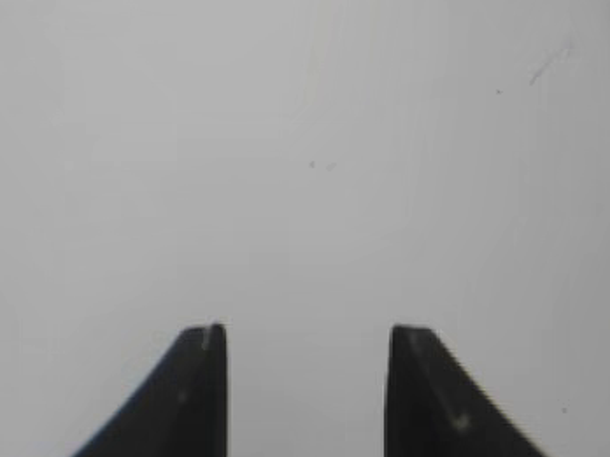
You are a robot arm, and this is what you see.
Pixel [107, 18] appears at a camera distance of fifty-four centimetres.
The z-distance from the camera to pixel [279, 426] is thirty-seven centimetres.
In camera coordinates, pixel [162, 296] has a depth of forty-one centimetres.
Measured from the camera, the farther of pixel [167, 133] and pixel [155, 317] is pixel [167, 133].
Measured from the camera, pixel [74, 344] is thirty-nine centimetres away.
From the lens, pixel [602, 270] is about forty-two centimetres away.
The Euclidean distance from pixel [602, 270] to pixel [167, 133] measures twenty-four centimetres.
